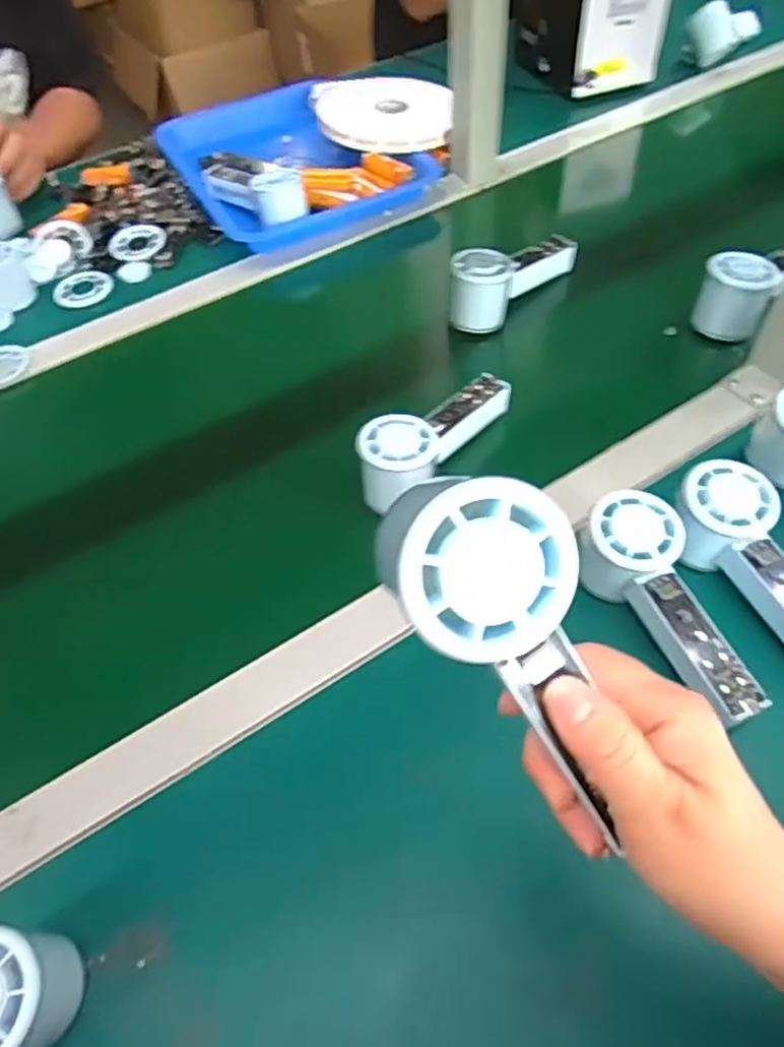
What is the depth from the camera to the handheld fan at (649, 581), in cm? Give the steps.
Edges: (613, 493), (728, 730)
Actual size parallel to the image plane ≈ 16.8 cm
Size in pixels = √((728 - 613)² + (730 - 493)²) = 263 px
Focal length ≈ 680 px
Distance from the camera = focal length × actual size / size in pixels = 680 × 16.8 / 263 = 43.4 cm
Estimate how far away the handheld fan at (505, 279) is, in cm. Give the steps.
Edges: (450, 287), (574, 267)
Actual size parallel to the image plane ≈ 12.1 cm
Size in pixels = √((574 - 450)² + (287 - 267)²) = 126 px
Distance from the camera = focal length × actual size / size in pixels = 680 × 12.1 / 126 = 65.3 cm
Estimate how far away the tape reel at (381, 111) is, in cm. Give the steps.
Edges: (310, 104), (453, 104)
Actual size parallel to the image plane ≈ 18.0 cm
Size in pixels = 453 - 310 = 143 px
Distance from the camera = focal length × actual size / size in pixels = 680 × 18.0 / 143 = 85.6 cm
